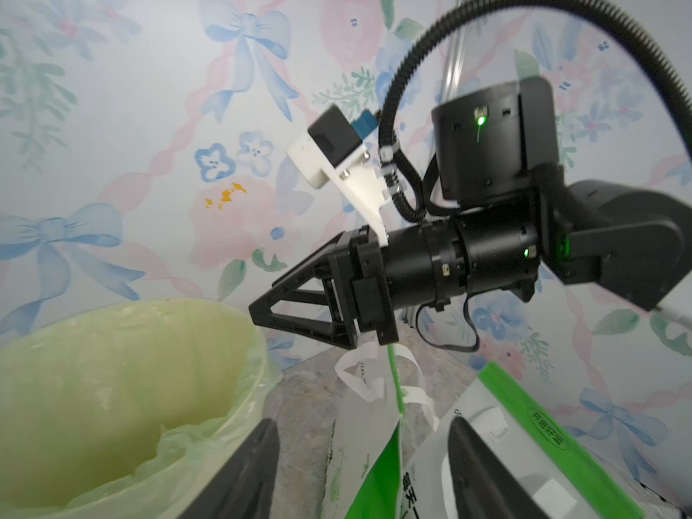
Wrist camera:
Q: Could you check which is nearer to the camera, the spot at pixel (465, 429) or the spot at pixel (525, 180)?
A: The spot at pixel (465, 429).
Q: Compute the norm of the vector from the spot at pixel (525, 180) to the spot at pixel (609, 352). [millimeters]
A: 647 mm.
Q: How far off is the spot at pixel (609, 352) from whoever took this picture in millimeters?
A: 578 mm.
Q: I want to know how far the spot at pixel (344, 427) is from the camera. [millimeters]
A: 424 mm.
Q: Which lies at a shorter distance from the camera: the spot at pixel (192, 292) or the spot at pixel (206, 323)?
A: The spot at pixel (206, 323).
